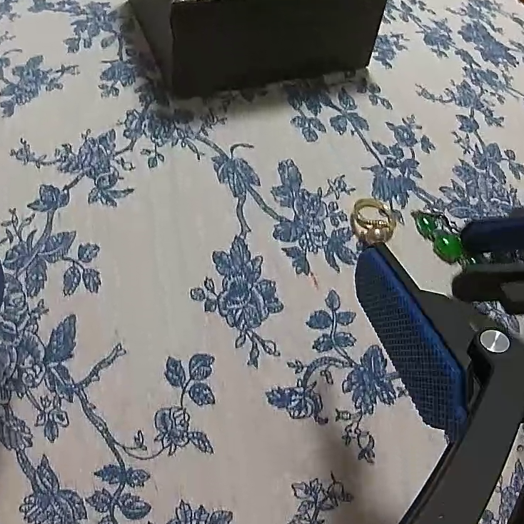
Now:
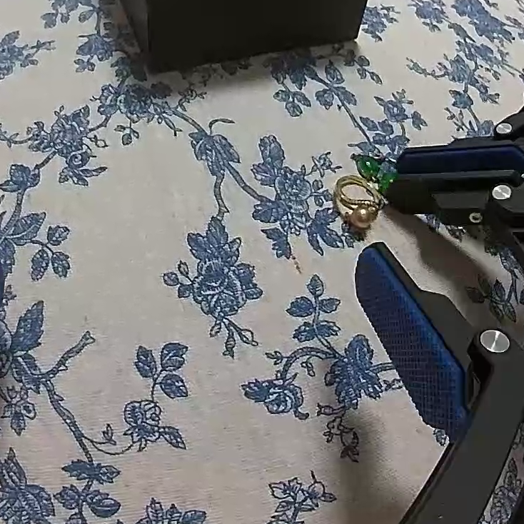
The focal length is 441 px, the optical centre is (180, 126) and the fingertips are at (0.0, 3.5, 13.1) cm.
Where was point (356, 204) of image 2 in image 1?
[371, 224]
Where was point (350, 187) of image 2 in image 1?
[365, 209]
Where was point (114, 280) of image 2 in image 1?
[143, 295]
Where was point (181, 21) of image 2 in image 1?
[204, 50]
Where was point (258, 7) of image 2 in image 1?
[276, 37]
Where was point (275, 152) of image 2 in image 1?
[293, 175]
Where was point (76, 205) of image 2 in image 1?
[105, 225]
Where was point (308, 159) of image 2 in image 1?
[324, 182]
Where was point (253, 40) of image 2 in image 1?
[271, 68]
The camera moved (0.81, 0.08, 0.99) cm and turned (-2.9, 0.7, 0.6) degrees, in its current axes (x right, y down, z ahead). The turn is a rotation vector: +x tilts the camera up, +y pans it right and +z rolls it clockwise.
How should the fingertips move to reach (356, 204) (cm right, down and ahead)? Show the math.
In image 1: (371, 224)
Lens distortion: too large to triangulate
Depth ≈ 15.8 cm
Right of the camera ≈ 6.8 cm
Down from the camera ≈ 3.0 cm
Offset = (right, down, depth) - fingertips = (6.8, 3.0, 15.8) - (0.0, 3.5, 13.1) = (6.8, -0.5, 2.7) cm
Between the fingers? no
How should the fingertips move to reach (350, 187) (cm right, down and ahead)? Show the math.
In image 1: (365, 209)
Lens distortion: too large to triangulate
Depth ≈ 17.1 cm
Right of the camera ≈ 7.0 cm
Down from the camera ≈ 2.5 cm
Offset = (right, down, depth) - fingertips = (7.0, 2.5, 17.1) - (0.0, 3.5, 13.1) = (7.0, -1.0, 4.0) cm
Between the fingers? no
